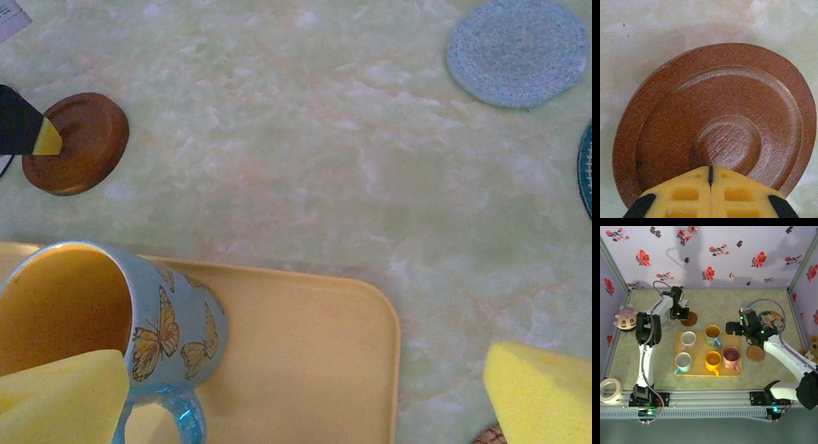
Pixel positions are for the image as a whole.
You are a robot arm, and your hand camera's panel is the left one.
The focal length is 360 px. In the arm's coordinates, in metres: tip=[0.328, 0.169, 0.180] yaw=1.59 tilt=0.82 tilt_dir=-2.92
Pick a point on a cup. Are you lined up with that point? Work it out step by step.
Cup: pixel (171, 324)
Where the gripper would land, going straight down: (355, 360)
Error right in the image ≈ -0.087 m
Error up in the image ≈ 0.020 m
Image right, in the arm's axes = (cos(yaw), sin(yaw)) = (cos(1.59), sin(1.59)) = (-0.019, 1.000)
Image up, in the arm's axes = (-sin(yaw), cos(yaw)) = (-1.000, -0.019)
Move = error right · image right + error up · image up = -0.087 · (-0.019, 1.000) + 0.020 · (-1.000, -0.019) = (-0.018, -0.087) m
Target = tip + move = (0.328, 0.169) + (-0.018, -0.087) = (0.310, 0.082) m
Distance to move = √((-0.018)² + (-0.087)²) = 0.089 m
Lined up (within 0.02 m)? 0.089 ≥ 0.02, so no
